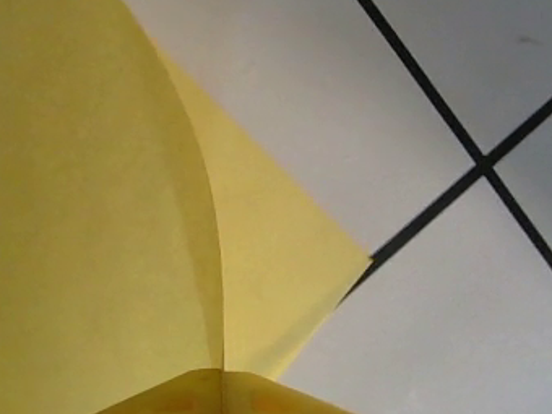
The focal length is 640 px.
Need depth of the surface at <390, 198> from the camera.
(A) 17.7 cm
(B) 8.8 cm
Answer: A
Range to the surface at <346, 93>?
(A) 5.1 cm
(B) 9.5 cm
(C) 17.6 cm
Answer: C
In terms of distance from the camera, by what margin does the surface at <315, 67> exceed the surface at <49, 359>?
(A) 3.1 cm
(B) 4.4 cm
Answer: A
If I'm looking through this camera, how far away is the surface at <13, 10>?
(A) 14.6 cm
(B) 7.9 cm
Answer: A
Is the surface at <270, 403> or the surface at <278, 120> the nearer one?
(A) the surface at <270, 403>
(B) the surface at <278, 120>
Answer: A
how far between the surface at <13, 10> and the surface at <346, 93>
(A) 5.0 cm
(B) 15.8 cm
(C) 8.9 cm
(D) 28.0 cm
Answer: C
